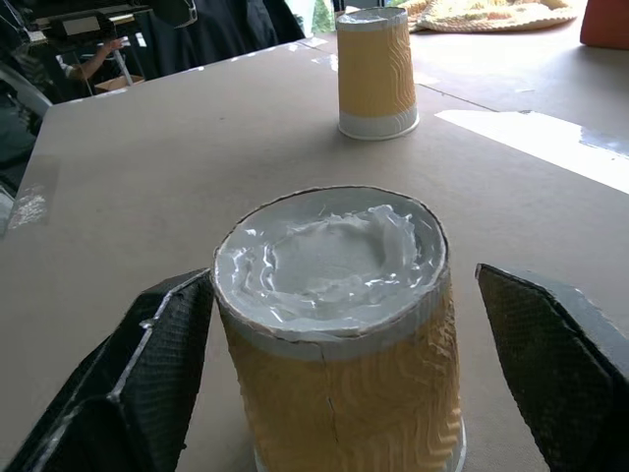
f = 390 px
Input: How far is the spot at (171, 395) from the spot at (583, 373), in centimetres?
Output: 7.1cm
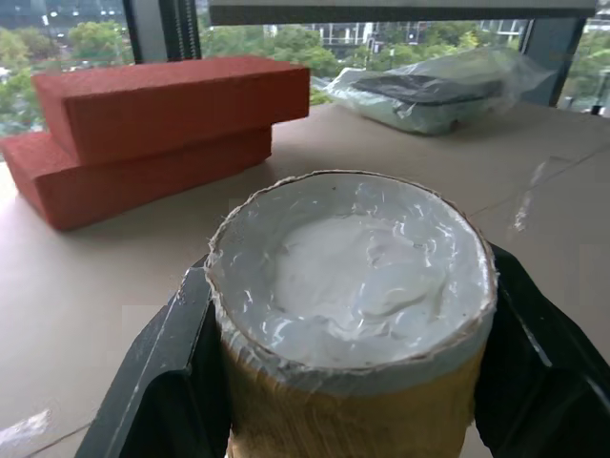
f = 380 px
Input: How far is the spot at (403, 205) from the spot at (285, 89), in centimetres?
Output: 32.5cm
